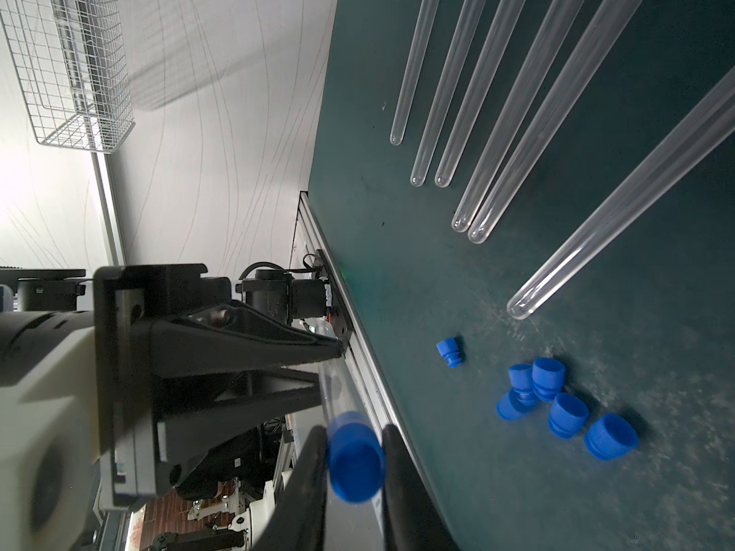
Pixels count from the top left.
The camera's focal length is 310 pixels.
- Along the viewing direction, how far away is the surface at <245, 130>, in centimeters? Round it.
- 60 cm
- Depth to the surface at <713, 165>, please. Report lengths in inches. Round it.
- 5 in
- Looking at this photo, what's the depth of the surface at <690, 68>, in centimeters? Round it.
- 14 cm
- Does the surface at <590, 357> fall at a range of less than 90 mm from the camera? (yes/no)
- no
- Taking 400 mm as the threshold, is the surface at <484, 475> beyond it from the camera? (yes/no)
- no
